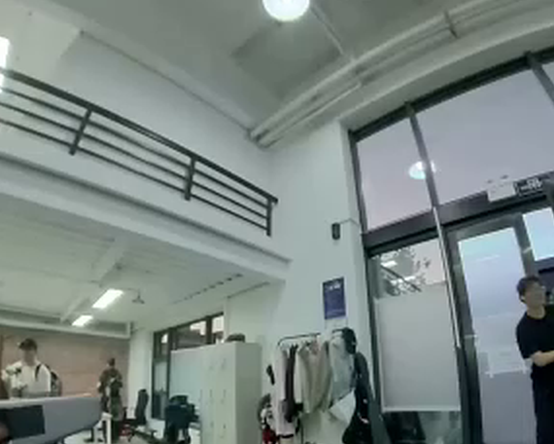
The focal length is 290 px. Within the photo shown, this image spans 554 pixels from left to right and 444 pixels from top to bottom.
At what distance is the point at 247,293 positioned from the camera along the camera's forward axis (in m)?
4.30

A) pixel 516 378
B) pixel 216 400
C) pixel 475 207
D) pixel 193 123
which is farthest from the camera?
pixel 193 123

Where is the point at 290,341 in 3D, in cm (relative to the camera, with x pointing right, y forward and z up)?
(14.7, 316.8, -135.6)

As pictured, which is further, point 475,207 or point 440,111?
point 440,111

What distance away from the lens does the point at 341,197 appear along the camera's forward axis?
378.6 centimetres

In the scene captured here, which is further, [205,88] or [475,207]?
[205,88]

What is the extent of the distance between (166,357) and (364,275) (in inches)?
182.50

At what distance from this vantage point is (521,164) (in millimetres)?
2660

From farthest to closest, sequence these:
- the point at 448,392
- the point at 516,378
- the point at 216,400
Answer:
the point at 216,400
the point at 448,392
the point at 516,378

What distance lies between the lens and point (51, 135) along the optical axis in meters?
2.56

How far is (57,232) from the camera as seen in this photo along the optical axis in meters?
2.97

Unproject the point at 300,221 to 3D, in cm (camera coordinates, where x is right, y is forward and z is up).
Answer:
(31.9, 411.3, 1.8)

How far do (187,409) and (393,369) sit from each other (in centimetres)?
288.2

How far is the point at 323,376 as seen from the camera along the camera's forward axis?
2.47m

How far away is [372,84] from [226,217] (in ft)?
9.31

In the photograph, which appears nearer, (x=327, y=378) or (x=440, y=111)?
(x=327, y=378)

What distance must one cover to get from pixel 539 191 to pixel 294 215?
2.98 metres

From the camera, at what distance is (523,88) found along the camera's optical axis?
2.97 metres

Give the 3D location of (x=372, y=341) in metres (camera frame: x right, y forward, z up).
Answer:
(1.063, 2.959, -1.292)

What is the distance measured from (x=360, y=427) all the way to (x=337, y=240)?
83.77 inches

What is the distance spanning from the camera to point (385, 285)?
319.3 centimetres

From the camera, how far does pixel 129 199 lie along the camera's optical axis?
266.9 centimetres

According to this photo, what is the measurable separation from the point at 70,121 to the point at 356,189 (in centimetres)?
341.8
